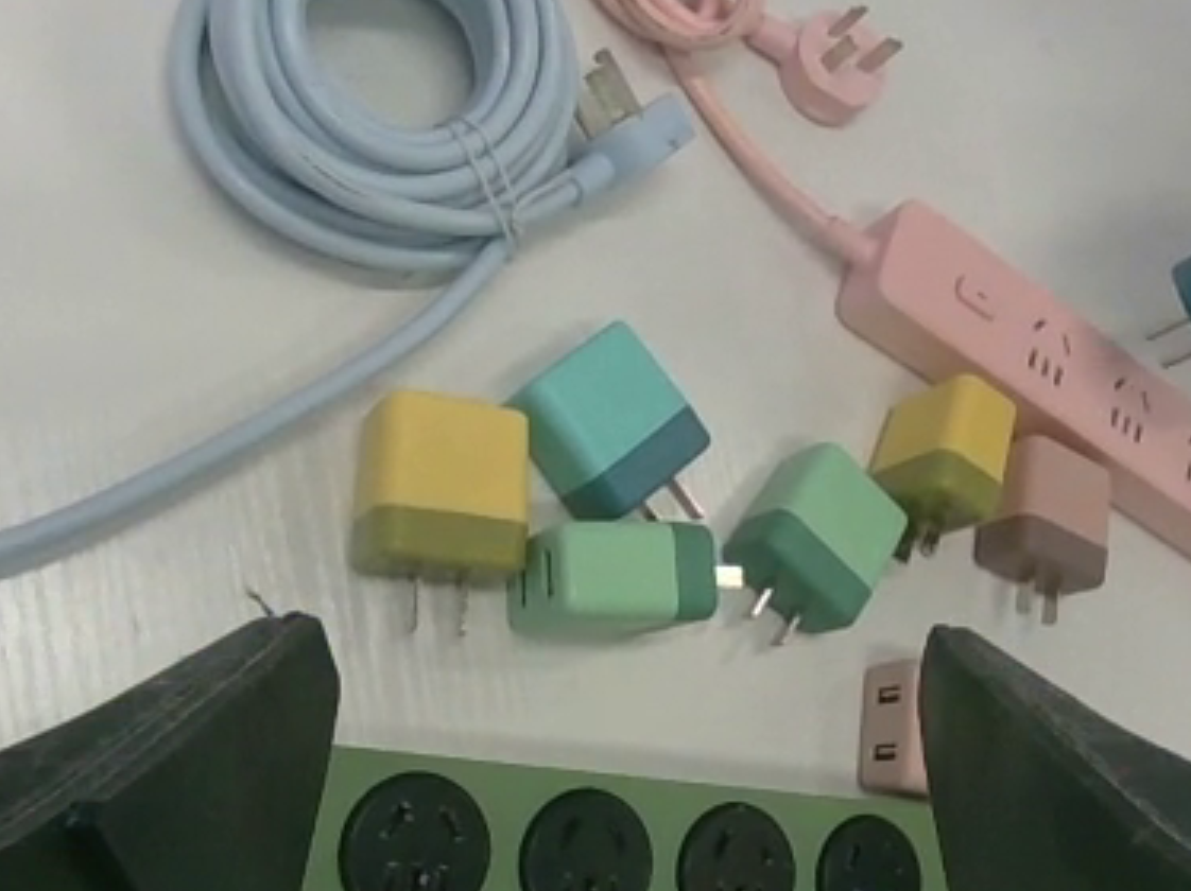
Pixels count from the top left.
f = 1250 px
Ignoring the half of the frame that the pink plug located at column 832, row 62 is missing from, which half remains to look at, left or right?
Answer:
right
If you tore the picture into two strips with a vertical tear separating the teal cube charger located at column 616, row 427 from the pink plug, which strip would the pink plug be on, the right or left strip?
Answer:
right
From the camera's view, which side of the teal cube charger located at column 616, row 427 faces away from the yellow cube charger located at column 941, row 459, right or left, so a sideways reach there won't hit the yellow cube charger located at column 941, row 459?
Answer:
left
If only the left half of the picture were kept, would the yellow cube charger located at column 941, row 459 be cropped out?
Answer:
yes
